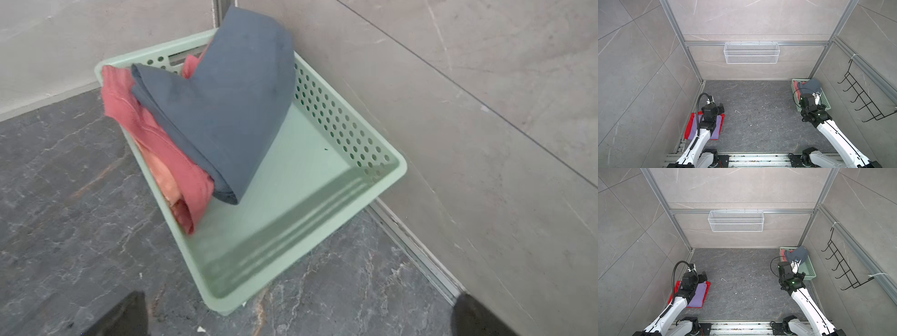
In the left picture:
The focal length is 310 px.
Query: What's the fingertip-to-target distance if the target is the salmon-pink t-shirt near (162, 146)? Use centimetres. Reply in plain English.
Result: Approximately 27.9 cm.
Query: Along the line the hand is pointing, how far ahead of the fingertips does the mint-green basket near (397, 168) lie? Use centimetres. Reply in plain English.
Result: Looks like 23.7 cm.
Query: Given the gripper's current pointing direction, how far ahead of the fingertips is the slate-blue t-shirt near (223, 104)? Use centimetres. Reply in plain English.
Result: Approximately 26.3 cm.
